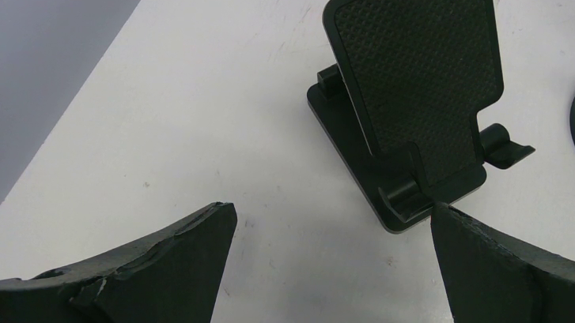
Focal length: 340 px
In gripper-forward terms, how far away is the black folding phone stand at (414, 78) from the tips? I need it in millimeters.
41

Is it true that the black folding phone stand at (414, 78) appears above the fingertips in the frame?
yes

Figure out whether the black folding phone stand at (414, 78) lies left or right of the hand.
right

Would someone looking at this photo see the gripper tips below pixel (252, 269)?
no

